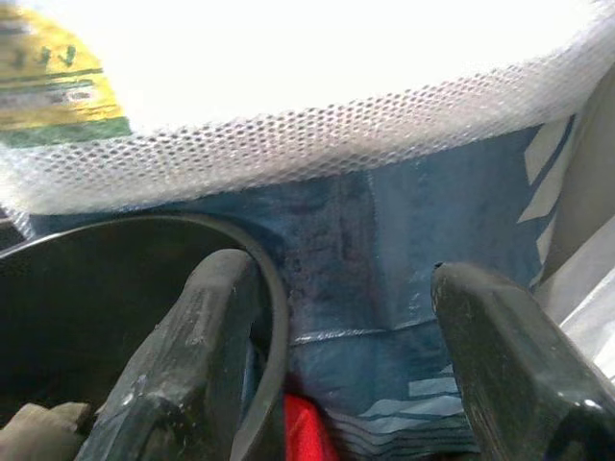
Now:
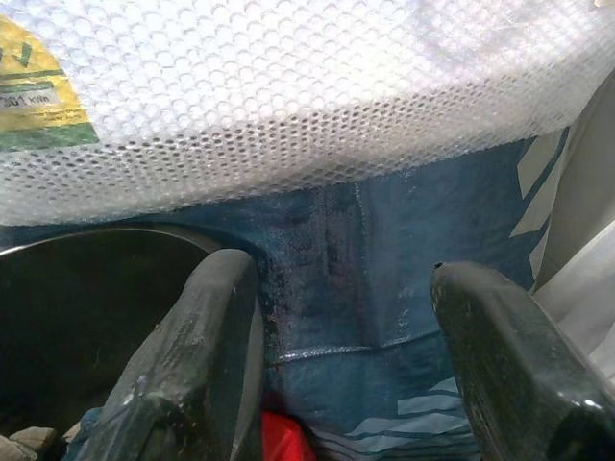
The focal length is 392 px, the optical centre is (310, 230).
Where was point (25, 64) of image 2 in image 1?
[69, 64]
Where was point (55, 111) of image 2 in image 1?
[94, 107]
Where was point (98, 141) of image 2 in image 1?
[131, 134]
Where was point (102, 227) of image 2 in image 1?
[131, 215]
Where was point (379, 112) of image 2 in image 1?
[391, 103]
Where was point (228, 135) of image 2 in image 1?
[250, 127]
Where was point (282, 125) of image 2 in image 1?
[300, 116]
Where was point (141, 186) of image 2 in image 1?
[169, 176]
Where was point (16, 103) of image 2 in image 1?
[60, 99]
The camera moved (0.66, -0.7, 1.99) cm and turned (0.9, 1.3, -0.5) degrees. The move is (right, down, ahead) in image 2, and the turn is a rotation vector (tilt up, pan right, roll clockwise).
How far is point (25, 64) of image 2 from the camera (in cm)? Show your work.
Match in image 1: (69, 64)
Lens distortion: small
Corrected for the turn = (69, 64) rotated by (-0.9, -1.3, 0.5) degrees = (60, 67)
Disparity in x = 60 - 25 = 35 px
Pixels from centre = 60 - 310 = -250 px
Depth = (focal length * move right - pixels from centre * move ahead) / disparity = (392 * 0.66 - (-250) * 1.99) / 35 = (258.72 - (-497.5)) / 35 = 756.22 / 35 = 21.6 cm
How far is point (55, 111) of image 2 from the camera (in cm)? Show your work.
Match in image 1: (94, 107)
Lens distortion: small
Corrected for the turn = (94, 107) rotated by (-0.9, -1.3, 0.5) degrees = (84, 110)
Disparity in x = 84 - 55 = 29 px
Pixels from centre = 84 - 310 = -226 px
Depth = (focal length * move right - pixels from centre * move ahead) / disparity = (392 * 0.66 - (-226) * 1.99) / 29 = (258.72 - (-449.74)) / 29 = 708.46 / 29 = 24.4 cm
